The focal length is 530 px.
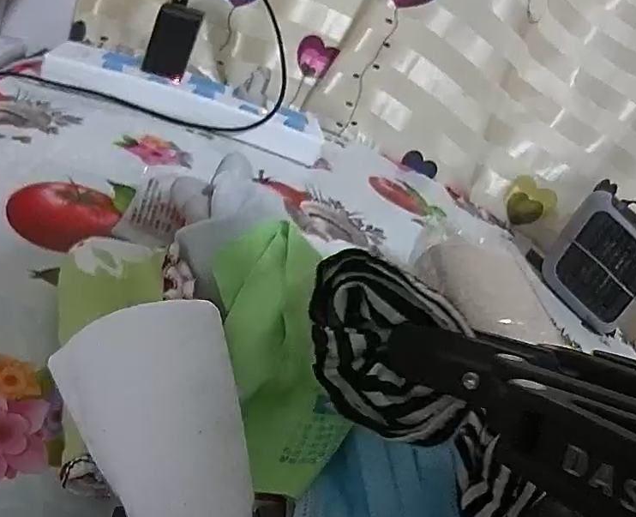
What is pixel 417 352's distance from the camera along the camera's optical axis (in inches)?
6.41

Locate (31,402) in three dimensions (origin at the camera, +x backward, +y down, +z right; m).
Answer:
(-0.160, 0.048, -0.100)

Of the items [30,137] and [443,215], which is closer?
[30,137]

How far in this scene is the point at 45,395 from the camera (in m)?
0.166

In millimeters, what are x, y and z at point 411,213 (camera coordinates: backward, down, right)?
(-512, -45, 91)

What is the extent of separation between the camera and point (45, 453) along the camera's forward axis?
148 millimetres

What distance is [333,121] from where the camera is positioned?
1.971 feet

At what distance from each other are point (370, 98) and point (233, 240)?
41.9 cm

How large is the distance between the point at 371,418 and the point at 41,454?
115mm

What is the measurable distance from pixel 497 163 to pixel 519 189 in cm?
5.0

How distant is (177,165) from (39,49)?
0.322 metres

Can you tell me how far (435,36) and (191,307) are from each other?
0.499 metres

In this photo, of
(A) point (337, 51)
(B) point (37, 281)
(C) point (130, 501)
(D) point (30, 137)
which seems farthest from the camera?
(A) point (337, 51)

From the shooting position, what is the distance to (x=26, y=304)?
7.69 inches

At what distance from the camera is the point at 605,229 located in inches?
20.69

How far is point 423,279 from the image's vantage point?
1.037 ft

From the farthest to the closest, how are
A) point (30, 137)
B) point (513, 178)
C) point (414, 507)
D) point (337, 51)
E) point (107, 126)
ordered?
point (513, 178), point (337, 51), point (107, 126), point (30, 137), point (414, 507)

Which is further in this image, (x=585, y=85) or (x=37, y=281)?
(x=585, y=85)

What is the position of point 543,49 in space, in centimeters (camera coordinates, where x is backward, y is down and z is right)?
(-53.9, -25.0, 26.8)

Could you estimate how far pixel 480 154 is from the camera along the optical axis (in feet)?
2.030

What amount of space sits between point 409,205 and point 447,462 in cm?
35.6

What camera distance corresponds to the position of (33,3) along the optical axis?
49.5 cm

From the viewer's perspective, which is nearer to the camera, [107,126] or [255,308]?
[255,308]
